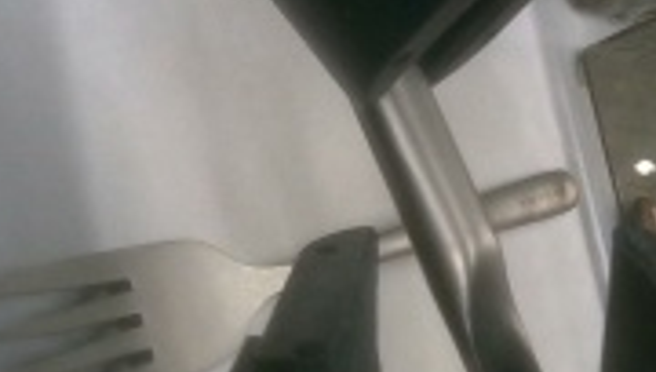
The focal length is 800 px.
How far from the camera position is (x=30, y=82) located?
135mm

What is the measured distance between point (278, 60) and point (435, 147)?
0.083 meters

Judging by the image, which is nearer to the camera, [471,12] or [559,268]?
[471,12]

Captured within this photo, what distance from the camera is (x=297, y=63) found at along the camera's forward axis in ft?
0.583

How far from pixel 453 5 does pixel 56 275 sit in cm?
7.9

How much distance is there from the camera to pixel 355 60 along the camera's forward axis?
8.7 centimetres

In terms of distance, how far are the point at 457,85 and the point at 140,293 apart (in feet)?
0.375

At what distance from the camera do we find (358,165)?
0.182 metres

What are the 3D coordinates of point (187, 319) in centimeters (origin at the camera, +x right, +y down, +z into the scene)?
(-2.4, 2.3, 14.1)

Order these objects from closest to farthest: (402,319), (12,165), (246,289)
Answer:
(12,165) → (246,289) → (402,319)

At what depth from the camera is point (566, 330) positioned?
0.223 meters

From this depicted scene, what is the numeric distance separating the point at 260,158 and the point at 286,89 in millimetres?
19

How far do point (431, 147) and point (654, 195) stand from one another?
0.588 feet

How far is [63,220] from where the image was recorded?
13.2cm

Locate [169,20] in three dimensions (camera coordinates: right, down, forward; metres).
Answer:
(-0.029, -0.031, 0.157)

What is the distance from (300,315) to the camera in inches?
3.16

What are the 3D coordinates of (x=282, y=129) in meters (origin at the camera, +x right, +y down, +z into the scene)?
(-0.009, -0.012, 0.169)

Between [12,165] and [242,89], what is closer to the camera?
[12,165]

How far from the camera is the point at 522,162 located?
23.0 centimetres

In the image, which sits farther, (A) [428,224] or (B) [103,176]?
(B) [103,176]

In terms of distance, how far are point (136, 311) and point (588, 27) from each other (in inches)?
8.28

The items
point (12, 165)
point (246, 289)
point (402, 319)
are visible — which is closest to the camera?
point (12, 165)

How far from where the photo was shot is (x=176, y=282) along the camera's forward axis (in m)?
0.141
